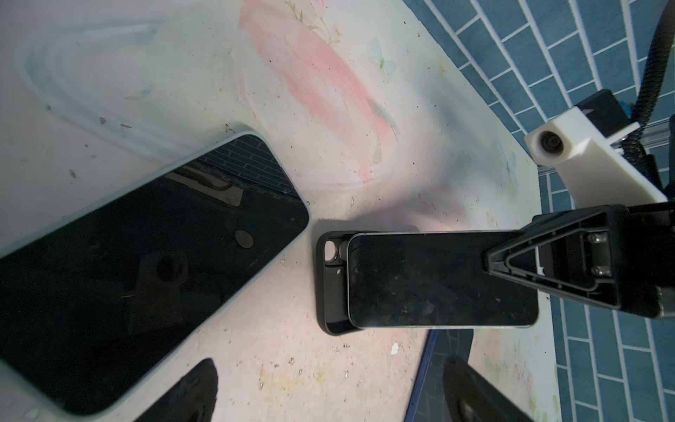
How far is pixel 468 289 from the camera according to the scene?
0.569 ft

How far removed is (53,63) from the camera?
0.113 metres

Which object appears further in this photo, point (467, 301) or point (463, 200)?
point (463, 200)

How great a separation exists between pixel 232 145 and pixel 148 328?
102mm

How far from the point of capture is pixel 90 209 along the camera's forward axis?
0.366ft

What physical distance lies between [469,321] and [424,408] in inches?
4.30

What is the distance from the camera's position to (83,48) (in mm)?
120

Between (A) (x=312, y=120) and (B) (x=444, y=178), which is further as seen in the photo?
(B) (x=444, y=178)

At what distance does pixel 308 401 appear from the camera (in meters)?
0.166

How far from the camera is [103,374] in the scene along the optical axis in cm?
10.3

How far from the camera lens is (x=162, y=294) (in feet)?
0.386

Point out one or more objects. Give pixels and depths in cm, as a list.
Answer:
- pale case [139, 269]: 11.3 cm

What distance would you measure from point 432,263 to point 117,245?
188 mm

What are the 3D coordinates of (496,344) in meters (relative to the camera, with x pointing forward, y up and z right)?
(0.351, -0.158, 0.251)

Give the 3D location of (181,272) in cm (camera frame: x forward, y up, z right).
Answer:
(12.3, -2.0, -7.6)

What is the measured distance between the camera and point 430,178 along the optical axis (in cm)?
29.9

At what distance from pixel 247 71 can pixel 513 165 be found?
55.2 centimetres

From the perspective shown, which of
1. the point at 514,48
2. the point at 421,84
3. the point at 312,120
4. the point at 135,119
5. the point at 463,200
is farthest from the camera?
the point at 514,48
